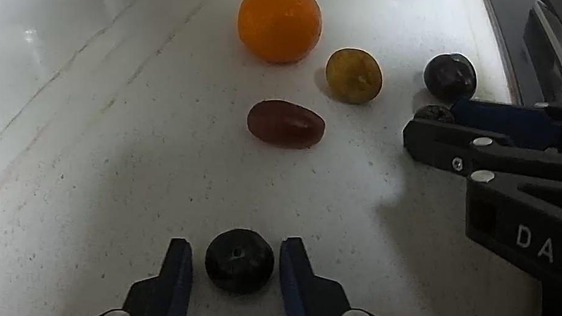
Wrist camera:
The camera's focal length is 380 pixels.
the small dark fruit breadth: 22 millimeters
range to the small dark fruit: 117 millimeters
